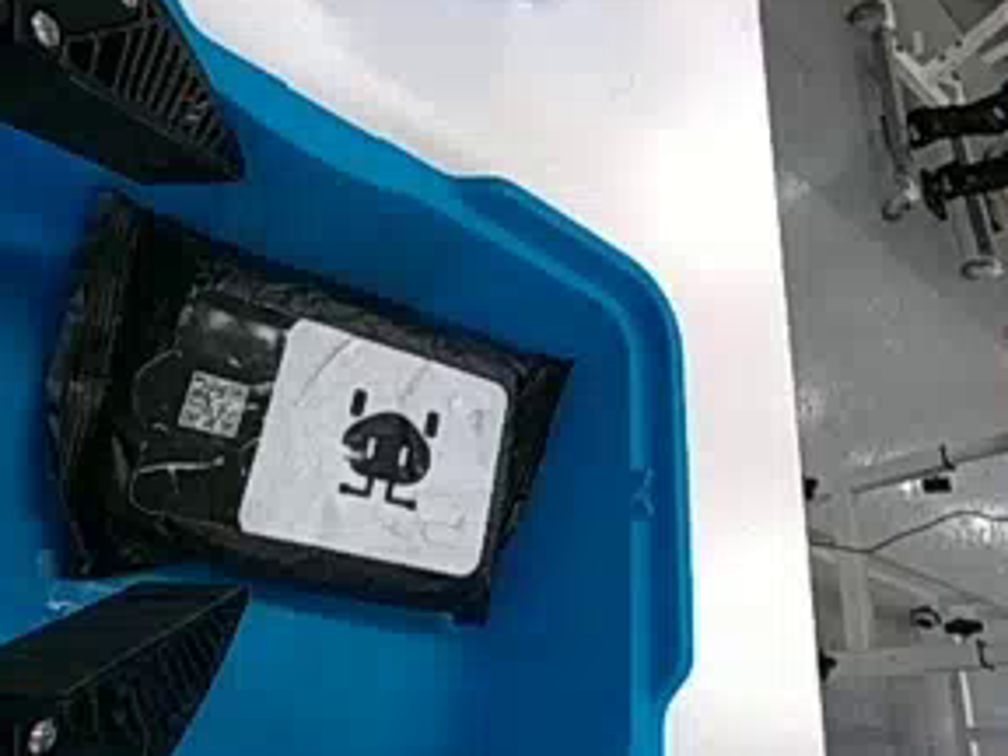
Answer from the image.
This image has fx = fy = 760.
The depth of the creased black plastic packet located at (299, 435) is 19.1 cm.
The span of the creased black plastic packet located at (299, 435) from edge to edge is 7.6 cm.
